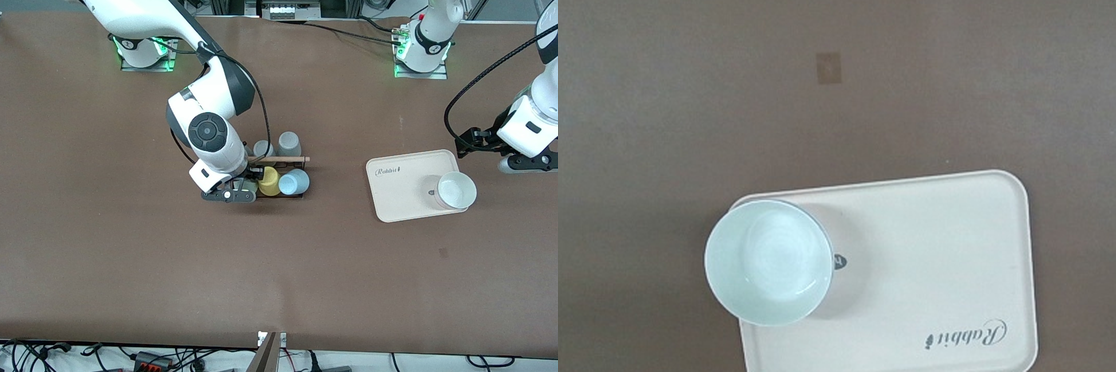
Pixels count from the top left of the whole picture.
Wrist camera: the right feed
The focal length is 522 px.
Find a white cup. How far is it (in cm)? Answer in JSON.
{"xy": [770, 261], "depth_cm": 52.2}
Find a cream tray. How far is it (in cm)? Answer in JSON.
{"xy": [922, 260], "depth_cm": 53.6}
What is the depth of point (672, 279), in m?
0.545
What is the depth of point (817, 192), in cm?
52.8
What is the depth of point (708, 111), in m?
0.520
